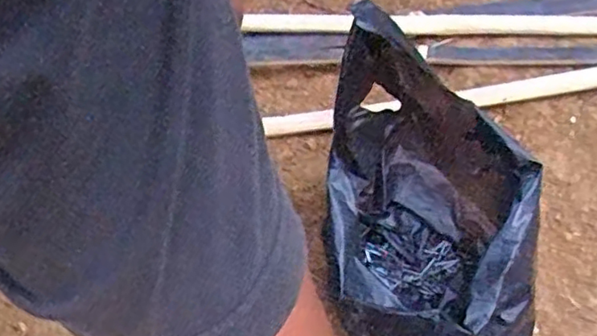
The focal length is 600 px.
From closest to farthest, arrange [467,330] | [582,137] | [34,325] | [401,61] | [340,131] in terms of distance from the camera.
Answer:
[467,330], [401,61], [340,131], [34,325], [582,137]

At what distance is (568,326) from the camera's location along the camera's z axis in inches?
18.00

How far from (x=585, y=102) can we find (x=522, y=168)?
0.704 ft

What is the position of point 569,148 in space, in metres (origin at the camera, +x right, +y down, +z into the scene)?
(0.253, -0.018, 0.554)

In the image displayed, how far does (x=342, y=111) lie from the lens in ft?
1.449

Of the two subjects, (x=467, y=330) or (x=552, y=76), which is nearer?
(x=467, y=330)

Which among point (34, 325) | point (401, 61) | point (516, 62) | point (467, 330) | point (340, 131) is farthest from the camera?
point (516, 62)

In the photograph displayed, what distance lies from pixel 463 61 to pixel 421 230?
0.226 metres

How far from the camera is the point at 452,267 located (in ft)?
1.566

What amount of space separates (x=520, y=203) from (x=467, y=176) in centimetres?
8.7

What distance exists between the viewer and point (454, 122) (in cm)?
43.5

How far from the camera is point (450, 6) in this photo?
704 millimetres

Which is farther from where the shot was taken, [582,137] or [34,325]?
[582,137]

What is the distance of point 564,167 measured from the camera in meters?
0.542

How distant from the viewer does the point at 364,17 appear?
1.281ft

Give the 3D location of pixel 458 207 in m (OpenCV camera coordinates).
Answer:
(0.131, 0.032, 0.488)

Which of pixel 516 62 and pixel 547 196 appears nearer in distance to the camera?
pixel 547 196

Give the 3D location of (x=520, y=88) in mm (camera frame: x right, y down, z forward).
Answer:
(220, -79, 593)

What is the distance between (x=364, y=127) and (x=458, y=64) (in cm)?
22.7

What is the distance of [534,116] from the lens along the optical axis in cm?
57.7

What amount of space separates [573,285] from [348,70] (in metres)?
0.256

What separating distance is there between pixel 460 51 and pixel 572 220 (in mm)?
224

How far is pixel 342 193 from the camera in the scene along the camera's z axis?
16.67 inches
